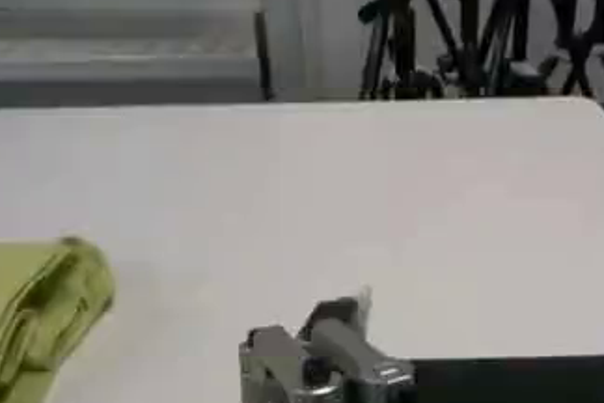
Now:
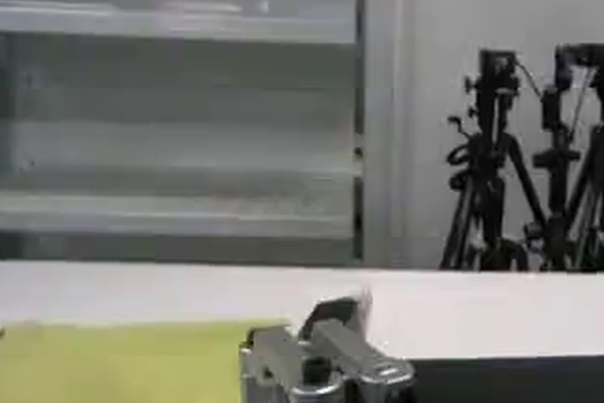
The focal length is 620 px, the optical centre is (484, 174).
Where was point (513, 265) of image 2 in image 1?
[429, 96]
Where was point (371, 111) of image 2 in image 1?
out of view
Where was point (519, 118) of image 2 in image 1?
out of view
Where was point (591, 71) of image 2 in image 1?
out of view
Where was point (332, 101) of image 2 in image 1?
out of view
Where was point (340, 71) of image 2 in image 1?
out of view
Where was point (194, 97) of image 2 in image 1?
out of view
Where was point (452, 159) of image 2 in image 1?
out of view
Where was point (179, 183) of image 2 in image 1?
[65, 25]
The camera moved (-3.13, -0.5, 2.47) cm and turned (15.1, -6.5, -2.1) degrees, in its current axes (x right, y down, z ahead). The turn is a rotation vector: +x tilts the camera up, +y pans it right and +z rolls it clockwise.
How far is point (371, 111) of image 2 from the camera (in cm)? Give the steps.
Same point in image 1: out of view, so can't triangulate
Depth ≈ 154.0 cm
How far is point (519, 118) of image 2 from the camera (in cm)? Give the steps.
Same point in image 1: out of view, so can't triangulate
Depth ≈ 172.0 cm
